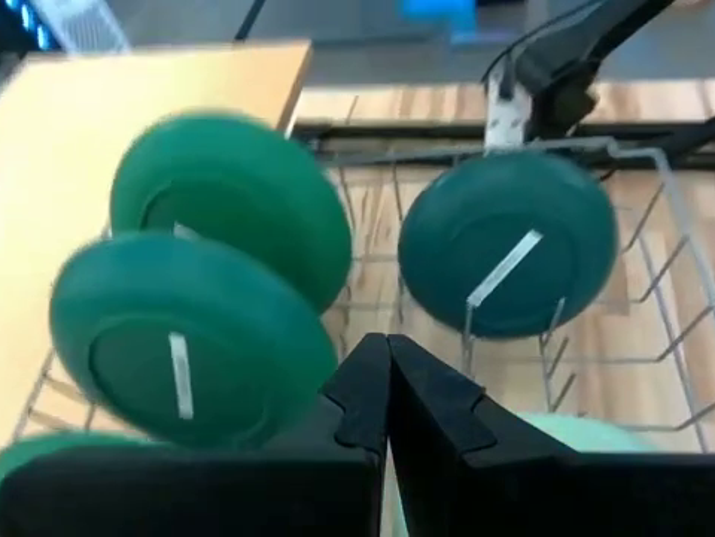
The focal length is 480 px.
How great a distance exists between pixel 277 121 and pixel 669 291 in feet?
2.081

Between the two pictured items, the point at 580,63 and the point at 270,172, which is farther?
the point at 580,63

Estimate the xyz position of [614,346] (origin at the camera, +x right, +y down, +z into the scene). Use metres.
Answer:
(0.271, 0.083, 0.515)

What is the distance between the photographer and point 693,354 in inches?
19.56

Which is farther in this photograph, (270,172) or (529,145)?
(529,145)

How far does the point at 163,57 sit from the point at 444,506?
1.169m

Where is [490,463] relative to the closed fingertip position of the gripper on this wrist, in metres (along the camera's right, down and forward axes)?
(0.008, 0.002, -0.055)

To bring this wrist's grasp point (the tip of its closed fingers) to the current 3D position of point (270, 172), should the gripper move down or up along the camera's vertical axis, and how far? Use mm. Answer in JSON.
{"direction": "up", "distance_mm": 103}

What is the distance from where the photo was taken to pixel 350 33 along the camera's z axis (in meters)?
2.412

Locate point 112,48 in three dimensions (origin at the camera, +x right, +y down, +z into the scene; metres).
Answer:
(-0.745, -0.668, 1.437)

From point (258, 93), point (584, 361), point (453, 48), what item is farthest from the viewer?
point (453, 48)

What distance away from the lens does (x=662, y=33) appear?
2061mm

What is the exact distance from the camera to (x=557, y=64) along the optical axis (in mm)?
567

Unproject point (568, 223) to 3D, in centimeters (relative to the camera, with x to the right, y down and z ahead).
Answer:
(17.1, -3.7, 39.8)

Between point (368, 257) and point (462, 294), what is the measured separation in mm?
202

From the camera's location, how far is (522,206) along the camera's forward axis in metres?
0.393

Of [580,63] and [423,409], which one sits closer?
[423,409]

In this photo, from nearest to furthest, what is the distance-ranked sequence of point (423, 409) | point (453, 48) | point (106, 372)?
1. point (423, 409)
2. point (106, 372)
3. point (453, 48)

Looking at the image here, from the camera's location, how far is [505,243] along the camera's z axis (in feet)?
1.355

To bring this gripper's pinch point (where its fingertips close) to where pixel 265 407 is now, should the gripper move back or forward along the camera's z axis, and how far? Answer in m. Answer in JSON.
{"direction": "forward", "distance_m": 0.271}

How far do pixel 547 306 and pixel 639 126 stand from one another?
0.365 meters

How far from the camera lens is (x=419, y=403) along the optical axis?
0.247 feet

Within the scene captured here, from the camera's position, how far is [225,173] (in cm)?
41.3

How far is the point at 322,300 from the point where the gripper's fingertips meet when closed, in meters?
0.355

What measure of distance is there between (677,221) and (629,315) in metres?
0.148

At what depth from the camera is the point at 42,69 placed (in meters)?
1.100

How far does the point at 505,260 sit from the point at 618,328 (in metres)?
0.198
